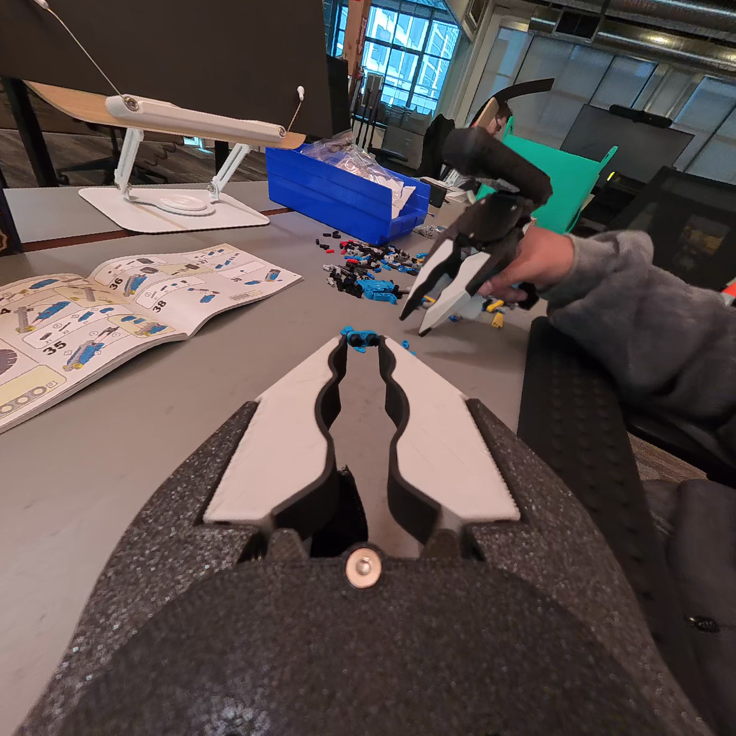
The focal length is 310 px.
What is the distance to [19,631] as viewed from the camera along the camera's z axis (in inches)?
4.86

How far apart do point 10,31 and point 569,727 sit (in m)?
0.495

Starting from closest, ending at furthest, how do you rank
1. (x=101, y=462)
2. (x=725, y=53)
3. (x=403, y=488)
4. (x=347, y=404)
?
(x=403, y=488) < (x=101, y=462) < (x=347, y=404) < (x=725, y=53)

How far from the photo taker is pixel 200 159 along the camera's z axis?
3.131m

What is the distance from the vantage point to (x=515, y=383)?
352 millimetres

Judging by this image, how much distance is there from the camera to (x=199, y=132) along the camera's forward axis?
0.367 m

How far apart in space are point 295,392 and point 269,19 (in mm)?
568

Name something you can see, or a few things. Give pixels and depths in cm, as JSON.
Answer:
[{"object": "open instruction booklet", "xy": [119, 303], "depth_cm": 27.1}, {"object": "blue bin", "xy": [338, 195], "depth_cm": 56.4}, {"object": "grey table", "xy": [159, 418], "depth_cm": 20.9}, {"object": "white stand", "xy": [179, 199], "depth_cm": 48.8}]

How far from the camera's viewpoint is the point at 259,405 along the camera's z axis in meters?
0.092

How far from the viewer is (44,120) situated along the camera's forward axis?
92.06 inches

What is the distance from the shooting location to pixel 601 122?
4750mm

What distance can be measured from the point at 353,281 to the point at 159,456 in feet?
1.055

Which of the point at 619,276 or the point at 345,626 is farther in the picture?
the point at 619,276

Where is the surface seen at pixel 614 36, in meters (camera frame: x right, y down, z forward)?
(3.521, -4.737, 4.414)

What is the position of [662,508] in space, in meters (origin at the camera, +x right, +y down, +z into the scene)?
(0.244, 0.116, 0.255)

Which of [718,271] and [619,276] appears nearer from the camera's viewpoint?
[619,276]

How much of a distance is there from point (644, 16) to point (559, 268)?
6297 mm

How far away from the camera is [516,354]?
1.337 ft
